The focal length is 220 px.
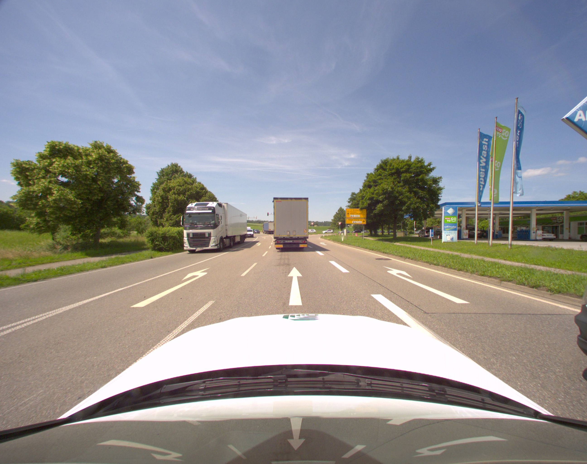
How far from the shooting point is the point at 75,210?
14961mm

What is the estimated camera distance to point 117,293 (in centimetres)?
554

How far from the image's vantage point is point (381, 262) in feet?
34.3

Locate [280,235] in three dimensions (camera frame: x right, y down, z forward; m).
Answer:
(-1.21, 0.36, 15.71)

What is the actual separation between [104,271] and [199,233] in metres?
7.52

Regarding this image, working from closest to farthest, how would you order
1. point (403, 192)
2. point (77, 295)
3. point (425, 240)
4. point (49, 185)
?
point (77, 295) → point (49, 185) → point (403, 192) → point (425, 240)

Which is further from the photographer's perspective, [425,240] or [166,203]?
[166,203]

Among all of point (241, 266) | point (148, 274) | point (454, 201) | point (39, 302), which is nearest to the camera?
point (39, 302)

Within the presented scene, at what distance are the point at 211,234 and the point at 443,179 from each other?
27220 mm

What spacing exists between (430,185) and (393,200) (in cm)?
457

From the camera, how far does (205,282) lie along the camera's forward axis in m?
6.66

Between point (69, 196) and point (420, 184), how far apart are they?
32673 mm

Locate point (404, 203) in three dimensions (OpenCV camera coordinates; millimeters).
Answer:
(12514, -3182, 25748)

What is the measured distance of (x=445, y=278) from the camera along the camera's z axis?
22.7 feet

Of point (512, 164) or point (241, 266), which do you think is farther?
point (512, 164)

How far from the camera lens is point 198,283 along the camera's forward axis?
661 centimetres

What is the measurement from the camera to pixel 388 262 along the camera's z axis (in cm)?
1063

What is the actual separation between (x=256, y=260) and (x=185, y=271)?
12.3 ft

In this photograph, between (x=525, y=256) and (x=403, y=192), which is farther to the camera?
(x=403, y=192)

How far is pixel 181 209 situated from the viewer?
122 feet

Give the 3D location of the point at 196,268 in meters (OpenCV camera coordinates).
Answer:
(-4.36, 1.59, 9.42)

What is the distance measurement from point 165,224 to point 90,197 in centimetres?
1612

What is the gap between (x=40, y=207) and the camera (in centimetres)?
1444
